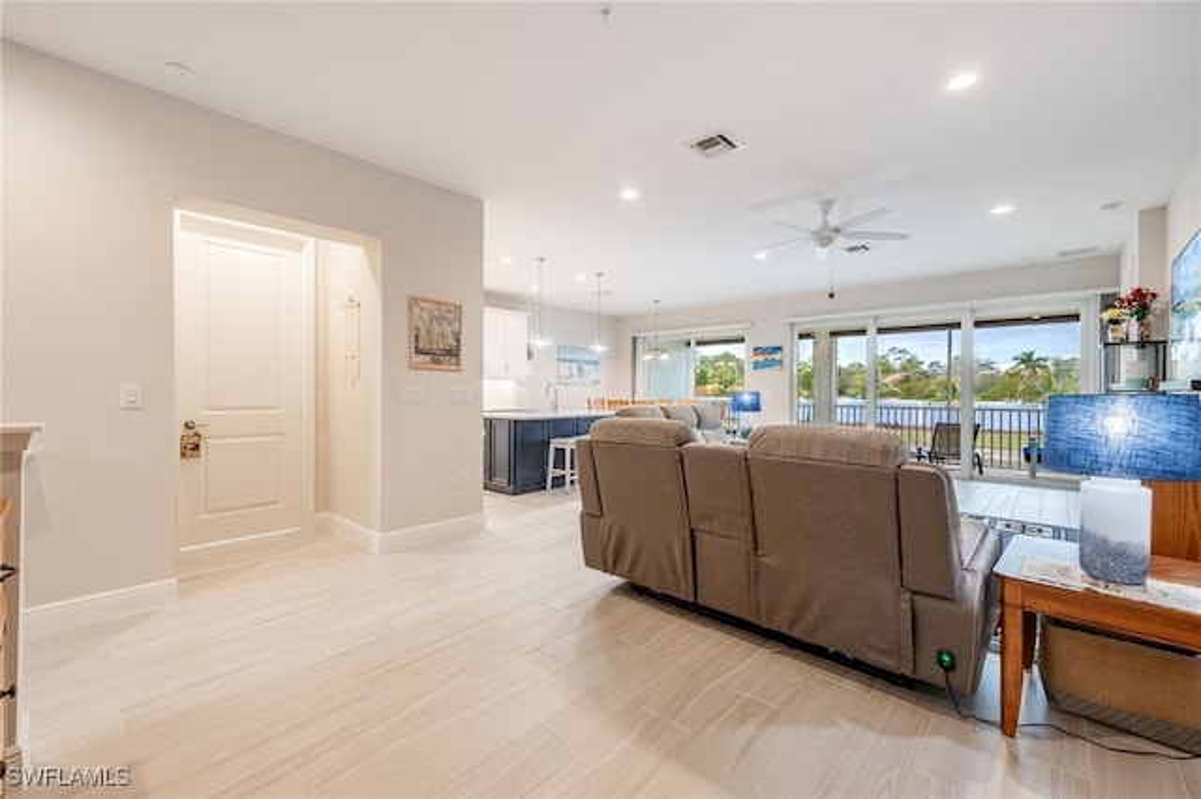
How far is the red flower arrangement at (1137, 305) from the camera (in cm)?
400.8
